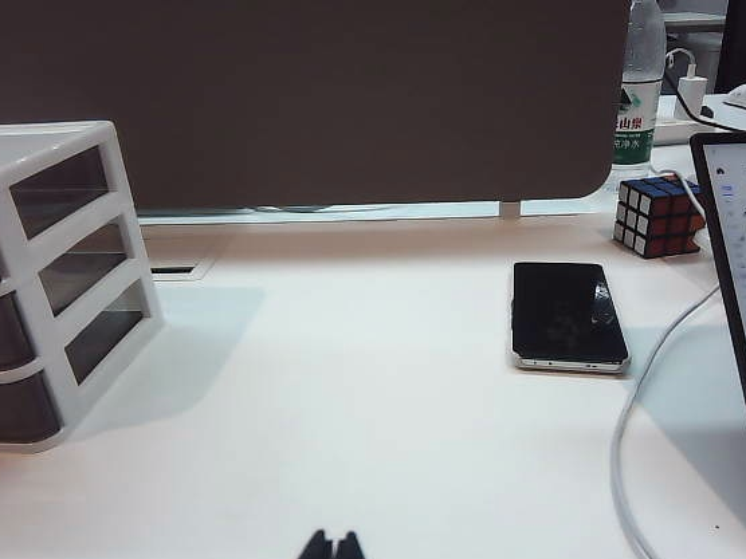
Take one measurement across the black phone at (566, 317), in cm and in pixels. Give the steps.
Physical size ≈ 7.7 cm
Edges: (510, 317), (617, 317)
Size in the image = 617 − 510 = 107 px
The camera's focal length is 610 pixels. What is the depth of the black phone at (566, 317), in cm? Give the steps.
Distance from the camera = focal length × physical size / size in the image = 610 × 7.7 / 107 = 43.9 cm
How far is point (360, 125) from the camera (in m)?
0.605
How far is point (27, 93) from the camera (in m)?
0.626
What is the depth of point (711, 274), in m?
0.521
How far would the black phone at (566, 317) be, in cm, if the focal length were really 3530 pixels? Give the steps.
Distance from the camera = focal length × physical size / size in the image = 3530 × 7.7 / 107 = 254.0 cm
